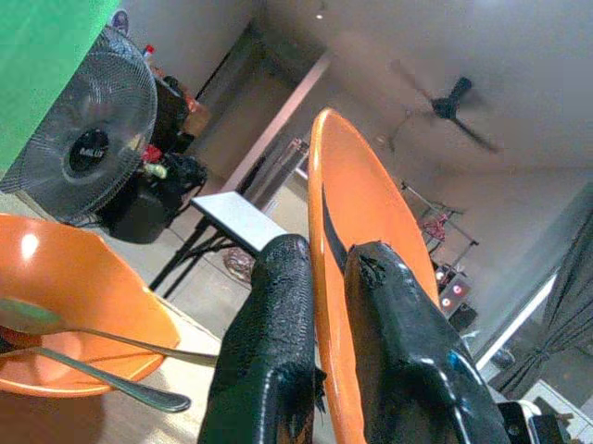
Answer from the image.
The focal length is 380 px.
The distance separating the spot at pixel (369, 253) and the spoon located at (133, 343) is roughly 27.4 cm.
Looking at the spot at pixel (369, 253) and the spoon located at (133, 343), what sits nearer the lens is the spot at pixel (369, 253).
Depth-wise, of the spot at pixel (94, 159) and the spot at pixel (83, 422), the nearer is the spot at pixel (83, 422).
